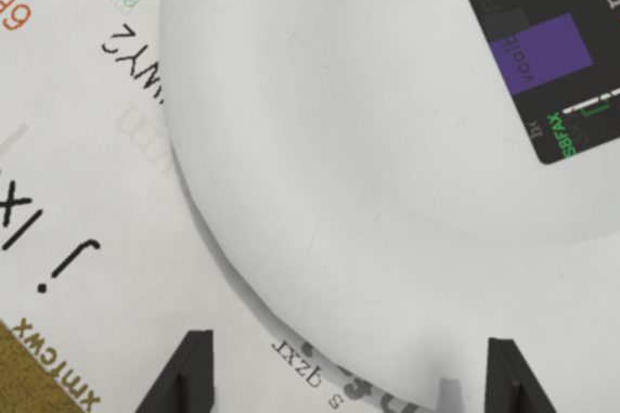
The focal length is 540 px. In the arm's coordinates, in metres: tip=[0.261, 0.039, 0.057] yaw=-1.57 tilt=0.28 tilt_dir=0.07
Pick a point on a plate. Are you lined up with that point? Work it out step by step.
Plate: at (426, 147)
Going straight down, the gripper lands at: (352, 342)
Error right in the picture ≈ 0.024 m
Error up in the picture ≈ 0.063 m
Picture right, in the arm's axes = (cos(yaw), sin(yaw)) = (cos(-1.57), sin(-1.57)) = (0.001, -1.000)
Picture up, in the arm's axes = (-sin(yaw), cos(yaw)) = (1.000, 0.001)
Move = error right × picture right + error up × picture up = 0.024 × (0.001, -1.000) + 0.063 × (1.000, 0.001) = (0.063, -0.024) m
Goal = tip + move = (0.261, 0.039) + (0.063, -0.024) = (0.324, 0.015) m
Distance to move = √(0.063² + (-0.024)²) = 0.067 m
Lined up (within 0.02 m)? 0.067 ≥ 0.02, so no
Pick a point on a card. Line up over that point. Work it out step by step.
Card: at (565, 33)
Going straight down, the gripper lands at: (352, 342)
Error right in the picture ≈ 0.073 m
Error up in the picture ≈ 0.105 m
Picture right, in the arm's axes = (cos(yaw), sin(yaw)) = (cos(-1.57), sin(-1.57)) = (0.001, -1.000)
Picture up, in the arm's axes = (-sin(yaw), cos(yaw)) = (1.000, 0.001)
Move = error right × picture right + error up × picture up = 0.073 × (0.001, -1.000) + 0.105 × (1.000, 0.001) = (0.105, -0.073) m
Goal = tip + move = (0.261, 0.039) + (0.105, -0.073) = (0.366, -0.034) m
Distance to move = √(0.105² + (-0.073)²) = 0.128 m
Lined up before the move (within 0.02 m)? 0.128 ≥ 0.02, so no
